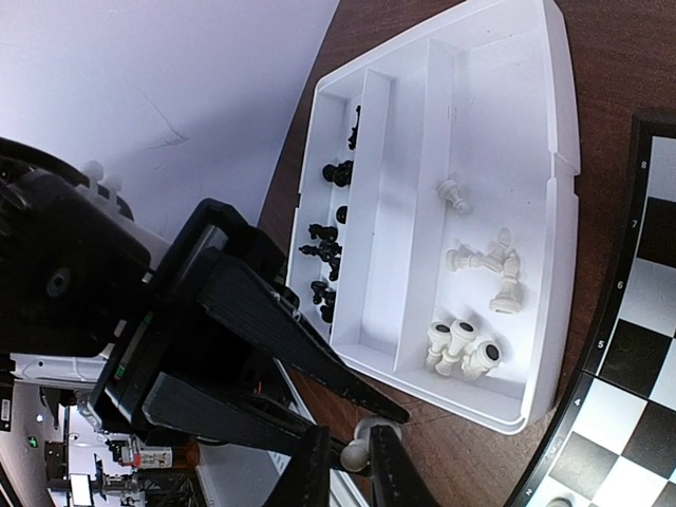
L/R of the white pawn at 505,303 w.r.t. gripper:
right
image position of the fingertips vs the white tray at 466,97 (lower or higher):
lower
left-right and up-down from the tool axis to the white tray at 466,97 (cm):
right by 9.4, then up by 9.5
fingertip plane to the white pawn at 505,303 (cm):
10.3
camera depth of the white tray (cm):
25.3
